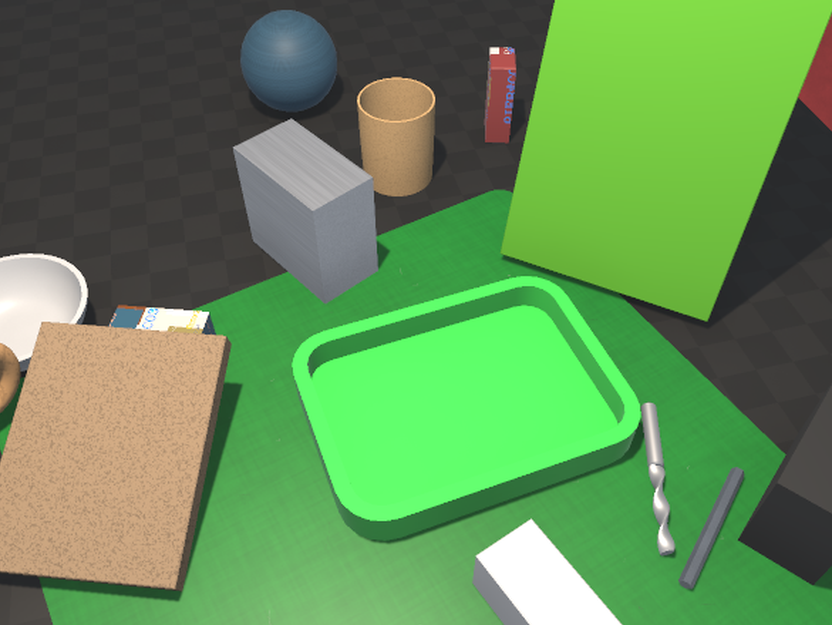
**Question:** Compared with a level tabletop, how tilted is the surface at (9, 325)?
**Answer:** Roughly 0°.

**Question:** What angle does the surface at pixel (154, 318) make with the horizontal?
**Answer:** Roughly 0°.

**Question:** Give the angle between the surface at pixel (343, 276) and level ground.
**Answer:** Roughly 90°.

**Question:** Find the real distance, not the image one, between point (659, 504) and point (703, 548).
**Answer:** Roughly 2.7 cm.

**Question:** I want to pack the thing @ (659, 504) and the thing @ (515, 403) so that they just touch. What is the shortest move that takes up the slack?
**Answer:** Roughly 0.5 cm.

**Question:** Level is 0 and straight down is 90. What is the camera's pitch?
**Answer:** Roughly 48°.

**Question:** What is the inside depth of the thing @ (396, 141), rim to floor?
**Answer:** Roughly 5.4 cm.

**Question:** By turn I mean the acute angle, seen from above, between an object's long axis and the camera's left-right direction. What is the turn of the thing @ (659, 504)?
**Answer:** Roughly 85°.

